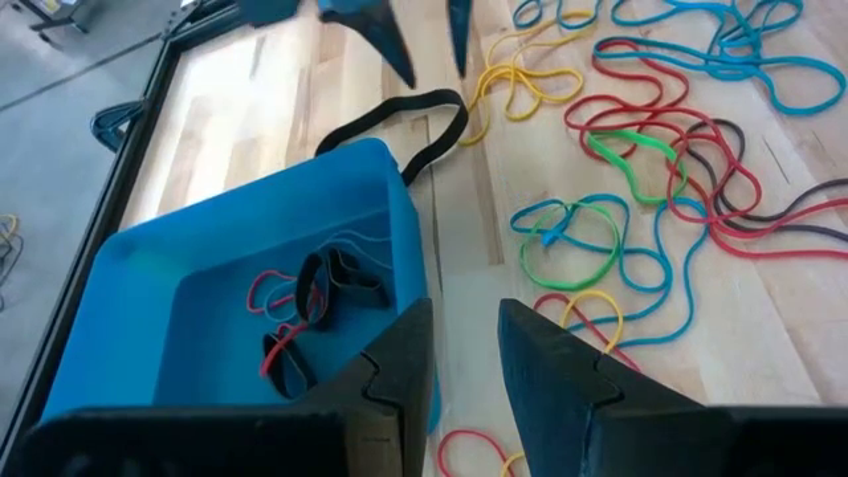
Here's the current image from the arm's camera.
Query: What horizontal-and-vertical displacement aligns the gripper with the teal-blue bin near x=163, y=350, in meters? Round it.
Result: 0.23 metres left / 0.15 metres down.
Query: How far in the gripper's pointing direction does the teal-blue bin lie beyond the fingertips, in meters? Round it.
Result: Around 0.20 metres.
